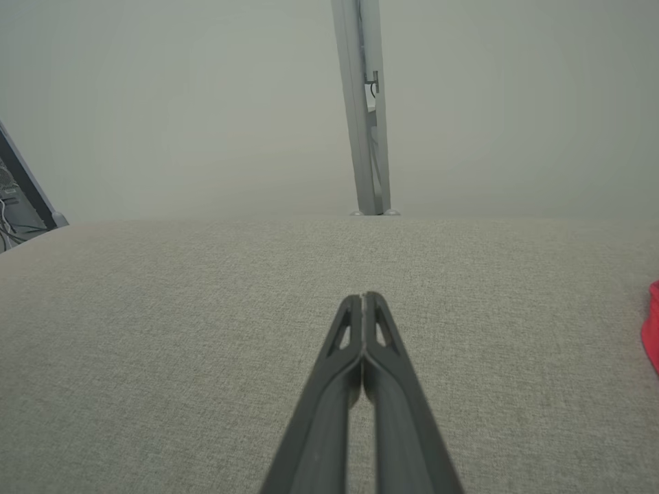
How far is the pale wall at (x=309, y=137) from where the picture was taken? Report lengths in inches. 27.4 in
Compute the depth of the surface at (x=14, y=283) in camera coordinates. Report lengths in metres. 0.414 m
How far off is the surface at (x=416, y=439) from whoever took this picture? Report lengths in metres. 0.056 m
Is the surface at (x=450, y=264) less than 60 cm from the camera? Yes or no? Yes
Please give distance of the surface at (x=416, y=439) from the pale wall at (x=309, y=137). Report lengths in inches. 27.2 in
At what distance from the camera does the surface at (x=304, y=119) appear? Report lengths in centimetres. 68.2 cm
